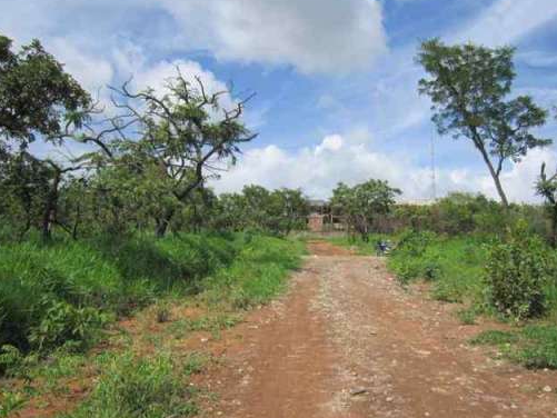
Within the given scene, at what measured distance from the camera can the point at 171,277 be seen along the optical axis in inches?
374

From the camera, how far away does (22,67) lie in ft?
25.3

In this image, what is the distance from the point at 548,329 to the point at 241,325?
13.3 ft

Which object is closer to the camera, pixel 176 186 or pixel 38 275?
pixel 38 275

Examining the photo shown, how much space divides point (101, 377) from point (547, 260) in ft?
24.5

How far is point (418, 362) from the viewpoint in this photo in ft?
16.3

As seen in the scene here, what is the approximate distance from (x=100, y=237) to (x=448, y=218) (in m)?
23.7

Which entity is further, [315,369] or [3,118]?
[3,118]

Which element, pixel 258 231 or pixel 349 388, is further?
pixel 258 231

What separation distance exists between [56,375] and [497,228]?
61.3 ft

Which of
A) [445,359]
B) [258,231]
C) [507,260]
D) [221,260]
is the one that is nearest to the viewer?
[445,359]

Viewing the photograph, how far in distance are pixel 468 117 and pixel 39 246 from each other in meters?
16.9

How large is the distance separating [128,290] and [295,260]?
9652mm

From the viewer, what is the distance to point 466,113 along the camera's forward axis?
1930cm

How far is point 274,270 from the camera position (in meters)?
12.3

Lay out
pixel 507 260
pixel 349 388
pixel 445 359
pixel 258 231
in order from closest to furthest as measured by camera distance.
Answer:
pixel 349 388 → pixel 445 359 → pixel 507 260 → pixel 258 231

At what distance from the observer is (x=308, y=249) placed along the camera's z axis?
27802mm

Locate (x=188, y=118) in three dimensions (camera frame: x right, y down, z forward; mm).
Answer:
(-2662, -2664, 14131)

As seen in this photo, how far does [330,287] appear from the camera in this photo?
1083cm

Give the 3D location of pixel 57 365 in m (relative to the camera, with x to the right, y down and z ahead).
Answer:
(-2.18, 1.54, 4.58)

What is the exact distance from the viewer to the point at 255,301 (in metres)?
8.42

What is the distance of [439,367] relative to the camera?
4.82m

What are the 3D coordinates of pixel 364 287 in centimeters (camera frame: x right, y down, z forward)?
(197, 181, 1078)
